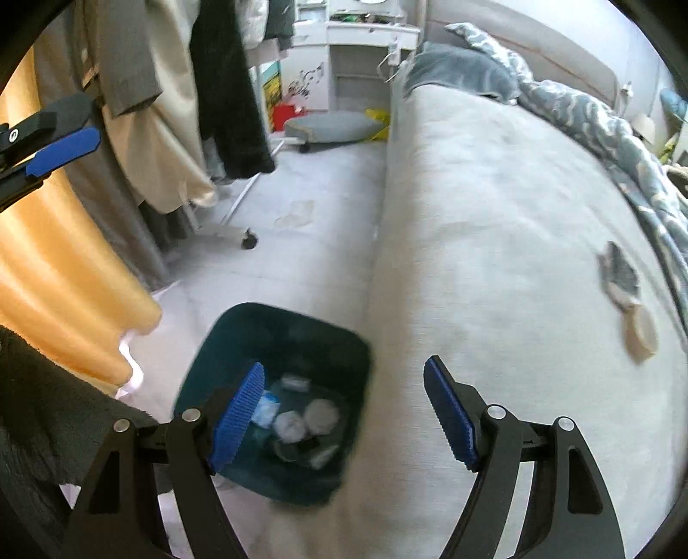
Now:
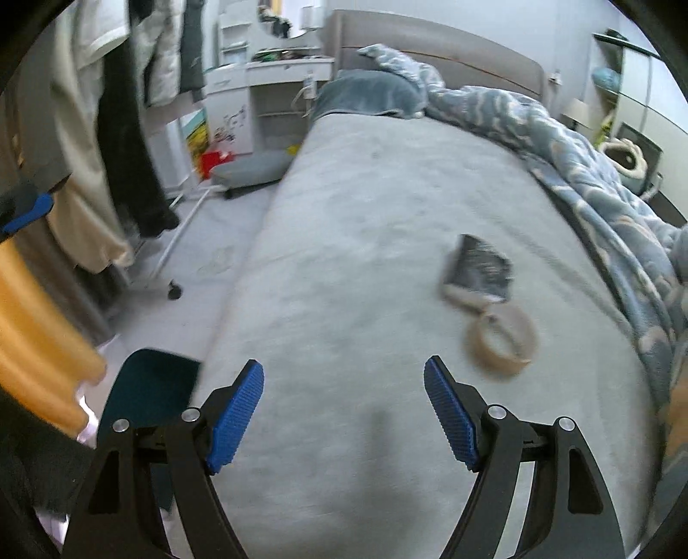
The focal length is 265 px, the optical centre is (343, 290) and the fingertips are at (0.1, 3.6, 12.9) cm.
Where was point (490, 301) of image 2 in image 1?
[633, 302]
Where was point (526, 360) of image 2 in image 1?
[652, 353]
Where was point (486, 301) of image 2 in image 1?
[631, 302]
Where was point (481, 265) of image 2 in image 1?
[624, 271]
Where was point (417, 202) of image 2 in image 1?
[560, 198]
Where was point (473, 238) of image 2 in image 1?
[615, 245]
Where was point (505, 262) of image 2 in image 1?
[633, 271]
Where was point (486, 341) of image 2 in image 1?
[635, 334]
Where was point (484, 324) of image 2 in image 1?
[637, 321]
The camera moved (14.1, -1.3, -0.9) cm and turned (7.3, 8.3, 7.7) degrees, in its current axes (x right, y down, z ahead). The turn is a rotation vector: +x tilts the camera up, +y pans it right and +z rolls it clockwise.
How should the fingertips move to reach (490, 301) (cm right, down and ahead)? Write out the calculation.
Same point in image 1: (633, 302)
Lens distortion: too large to triangulate
Depth by eye: about 17.9 cm
Right of the camera: about 11.1 cm
Down from the camera: about 0.8 cm
From the fingertips = (right, down, depth) - fingertips = (11.1, 0.8, 17.9) - (0.1, 3.6, 12.9) = (11.0, -2.8, 5.0) cm
Between the fingers? no
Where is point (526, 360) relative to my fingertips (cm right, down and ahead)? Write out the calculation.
Same point in image 1: (652, 353)
Lens distortion: too large to triangulate
Depth by eye: about 14.5 cm
Right of the camera: about 12.5 cm
Down from the camera: about 4.8 cm
From the fingertips = (right, down, depth) - fingertips = (12.5, 4.8, 14.5) - (0.1, 3.6, 12.9) = (12.4, 1.2, 1.6) cm
Between the fingers? no
